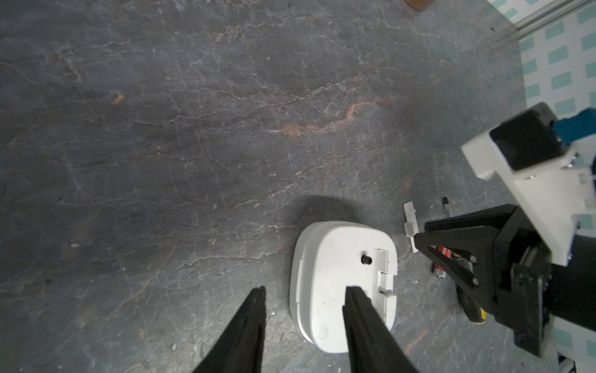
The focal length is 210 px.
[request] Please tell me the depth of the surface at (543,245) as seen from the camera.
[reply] 150 millimeters
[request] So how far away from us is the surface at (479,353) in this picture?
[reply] 302 millimeters
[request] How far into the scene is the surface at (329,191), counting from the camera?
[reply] 211 millimeters
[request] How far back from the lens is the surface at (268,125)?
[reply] 188 millimeters
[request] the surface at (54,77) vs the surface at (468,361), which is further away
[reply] the surface at (468,361)
